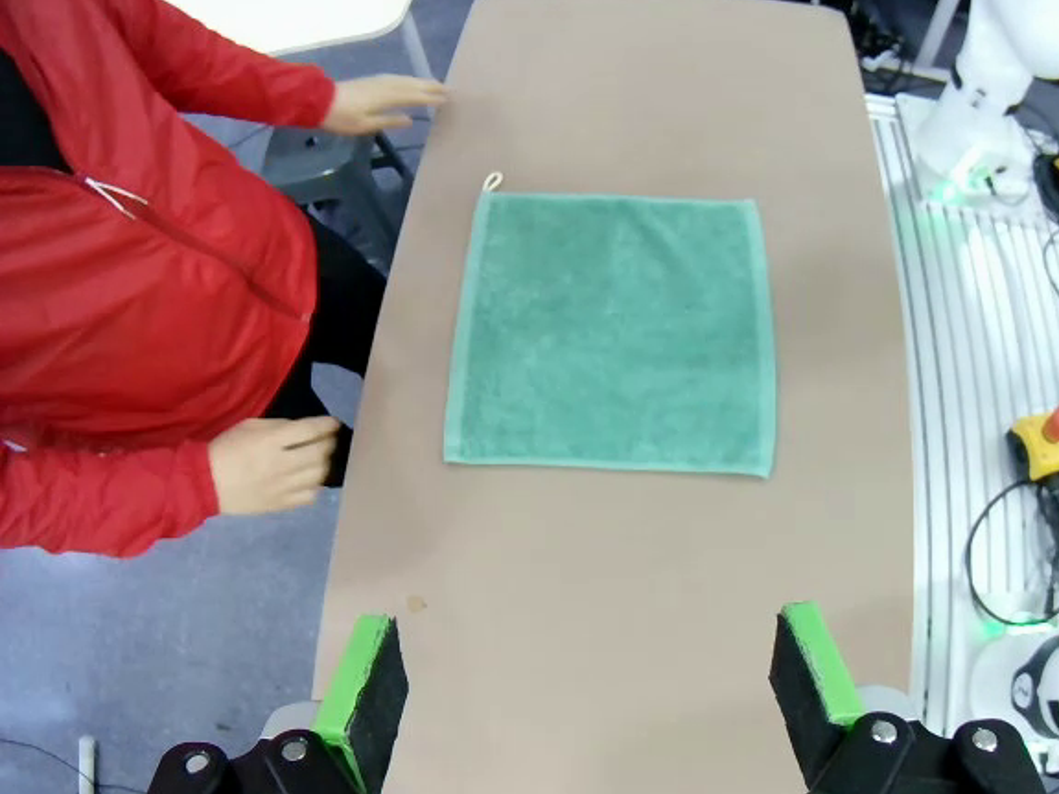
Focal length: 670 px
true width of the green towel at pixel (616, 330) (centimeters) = 34.7
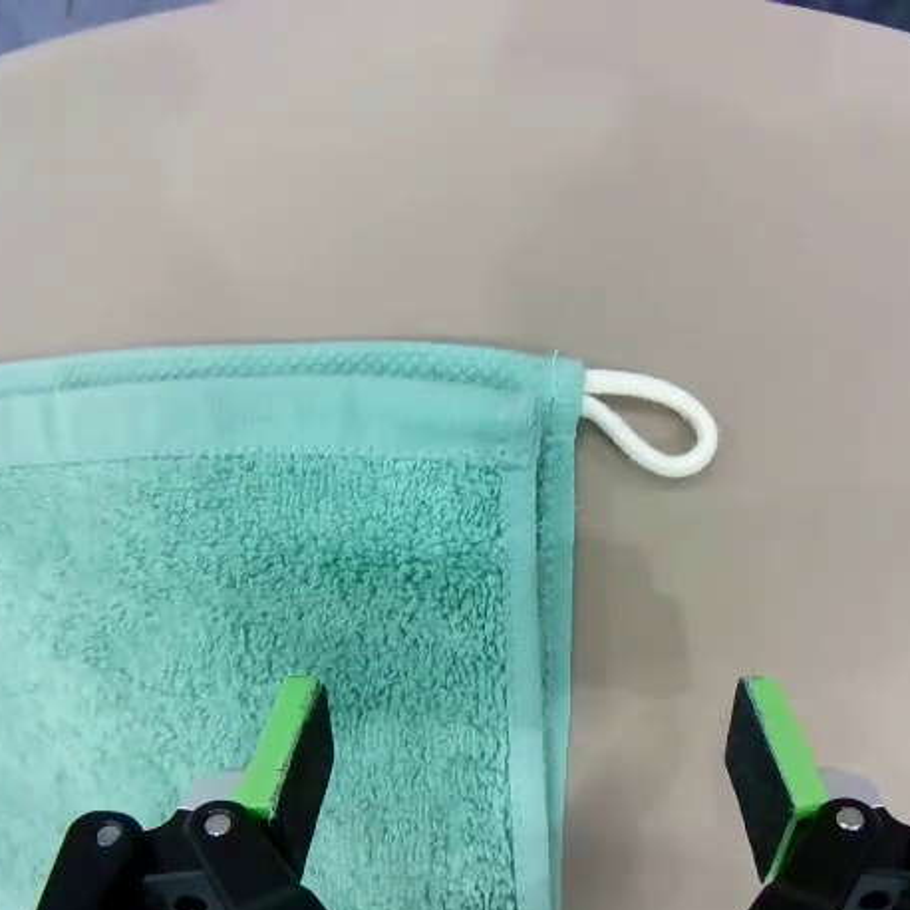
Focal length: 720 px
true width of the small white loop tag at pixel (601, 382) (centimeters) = 1.7
